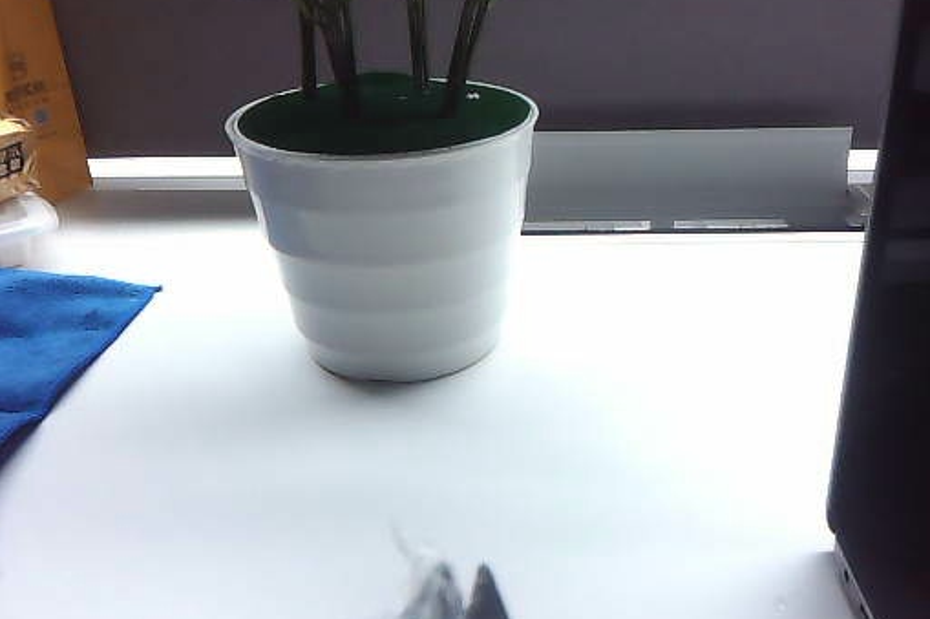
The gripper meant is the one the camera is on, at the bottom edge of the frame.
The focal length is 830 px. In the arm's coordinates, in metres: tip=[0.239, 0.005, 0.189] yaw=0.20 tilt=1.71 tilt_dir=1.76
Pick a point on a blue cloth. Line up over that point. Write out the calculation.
Blue cloth: at (13, 356)
Spot straight below the gripper: below the picture
Error right in the picture ~ -0.276 m
Error up in the picture ~ 0.320 m
Picture right, in the arm's axes = (cos(yaw), sin(yaw)) = (cos(0.20), sin(0.20)) = (0.980, 0.199)
Picture up, in the arm's axes = (-sin(yaw), cos(yaw)) = (-0.199, 0.980)
Move = error right * picture right + error up * picture up = -0.276 * (0.980, 0.199) + 0.320 * (-0.199, 0.980) = (-0.334, 0.259) m
Goal = tip + move = (0.239, 0.005) + (-0.334, 0.259) = (-0.095, 0.264) m
Distance to move = sqrt((-0.334)**2 + 0.259**2) = 0.423 m
Lined up before moving (within 0.02 m)? 0.423 >= 0.02, so no
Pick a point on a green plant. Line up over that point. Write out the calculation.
Green plant: at (388, 256)
Spot straight below the gripper: below the picture
Error right in the picture ~ -0.066 m
Error up in the picture ~ 0.292 m
Picture right, in the arm's axes = (cos(yaw), sin(yaw)) = (cos(0.20), sin(0.20)) = (0.980, 0.199)
Picture up, in the arm's axes = (-sin(yaw), cos(yaw)) = (-0.199, 0.980)
Move = error right * picture right + error up * picture up = -0.066 * (0.980, 0.199) + 0.292 * (-0.199, 0.980) = (-0.123, 0.273) m
Goal = tip + move = (0.239, 0.005) + (-0.123, 0.273) = (0.116, 0.278) m
Distance to move = sqrt((-0.123)**2 + 0.273**2) = 0.299 m
Lined up before moving (within 0.02 m)? 0.299 >= 0.02, so no
